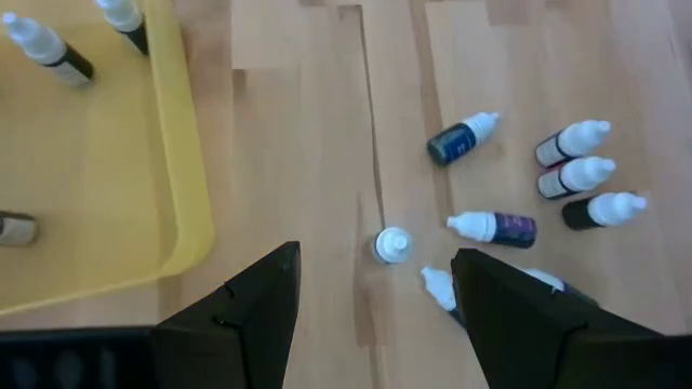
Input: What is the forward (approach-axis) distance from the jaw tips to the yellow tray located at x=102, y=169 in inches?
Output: 4.1
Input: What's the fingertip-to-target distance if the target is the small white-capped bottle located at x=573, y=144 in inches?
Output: 5.9
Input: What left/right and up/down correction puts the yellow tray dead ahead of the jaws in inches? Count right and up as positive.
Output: (-6.2, 0.0)
